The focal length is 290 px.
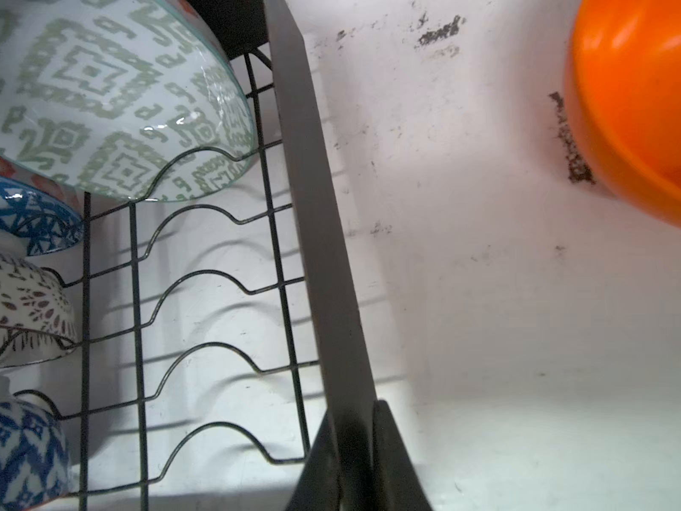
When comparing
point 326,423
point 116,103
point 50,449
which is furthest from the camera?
point 50,449

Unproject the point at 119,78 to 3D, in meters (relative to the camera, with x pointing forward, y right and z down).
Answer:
(0.132, -0.098, -0.073)

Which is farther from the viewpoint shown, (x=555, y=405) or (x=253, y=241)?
(x=253, y=241)

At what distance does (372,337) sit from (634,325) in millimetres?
112

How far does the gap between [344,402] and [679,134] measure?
0.162 metres

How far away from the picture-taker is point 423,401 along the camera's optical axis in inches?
5.30

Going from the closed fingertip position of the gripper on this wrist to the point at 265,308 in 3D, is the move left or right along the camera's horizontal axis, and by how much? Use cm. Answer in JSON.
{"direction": "left", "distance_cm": 4.8}

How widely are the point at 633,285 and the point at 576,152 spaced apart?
0.061 metres

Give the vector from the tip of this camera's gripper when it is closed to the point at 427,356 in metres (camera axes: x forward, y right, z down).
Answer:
(0.042, 0.036, -0.004)

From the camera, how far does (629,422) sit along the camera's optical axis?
4.28 inches

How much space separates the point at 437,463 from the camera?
12.9cm

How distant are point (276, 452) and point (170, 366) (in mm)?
79

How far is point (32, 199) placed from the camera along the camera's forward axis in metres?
0.177

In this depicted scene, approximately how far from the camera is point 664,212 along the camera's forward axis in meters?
0.083

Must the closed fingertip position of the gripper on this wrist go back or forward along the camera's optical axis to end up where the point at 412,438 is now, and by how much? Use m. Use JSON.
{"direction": "forward", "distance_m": 0.038}

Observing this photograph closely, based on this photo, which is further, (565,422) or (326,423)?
(565,422)

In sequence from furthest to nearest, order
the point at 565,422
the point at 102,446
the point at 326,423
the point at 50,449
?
the point at 102,446 > the point at 50,449 > the point at 565,422 > the point at 326,423

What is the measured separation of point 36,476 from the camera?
15.1 cm

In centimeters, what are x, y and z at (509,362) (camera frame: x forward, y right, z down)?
(12.6, 7.7, 4.5)

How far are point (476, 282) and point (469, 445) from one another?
0.224 ft

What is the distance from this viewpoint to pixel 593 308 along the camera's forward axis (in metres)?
0.119

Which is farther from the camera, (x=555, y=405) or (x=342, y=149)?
(x=342, y=149)

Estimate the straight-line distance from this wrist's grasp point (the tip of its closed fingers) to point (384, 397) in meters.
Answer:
0.050

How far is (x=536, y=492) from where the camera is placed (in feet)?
0.378

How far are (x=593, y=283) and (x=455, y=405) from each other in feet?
0.260

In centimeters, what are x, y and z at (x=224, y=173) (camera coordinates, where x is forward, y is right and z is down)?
(17.0, -6.7, -4.5)

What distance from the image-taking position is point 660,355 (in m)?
0.109
